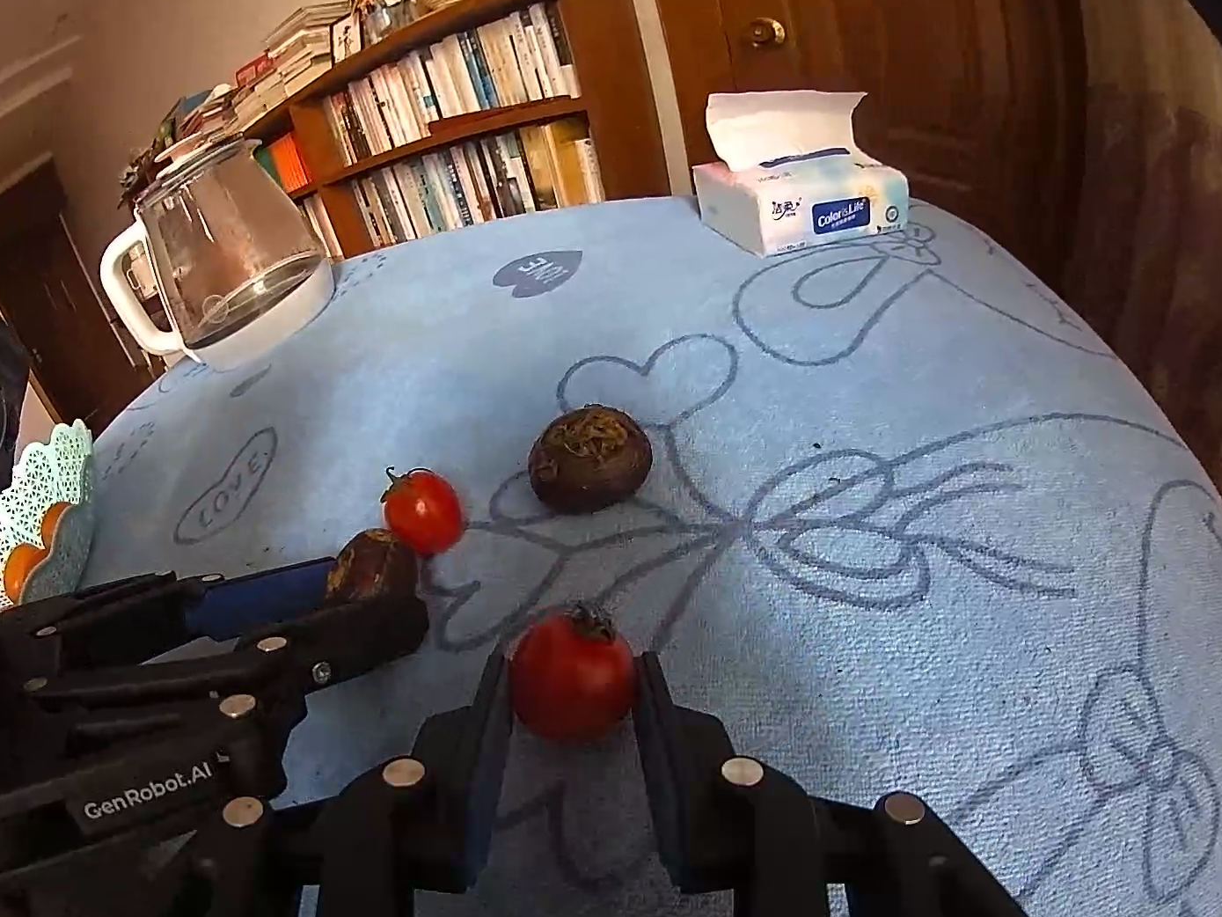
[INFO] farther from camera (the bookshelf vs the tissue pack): bookshelf
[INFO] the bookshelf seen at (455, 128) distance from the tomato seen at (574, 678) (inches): 45.5
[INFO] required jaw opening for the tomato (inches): 1.1
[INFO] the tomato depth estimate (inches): 4.3
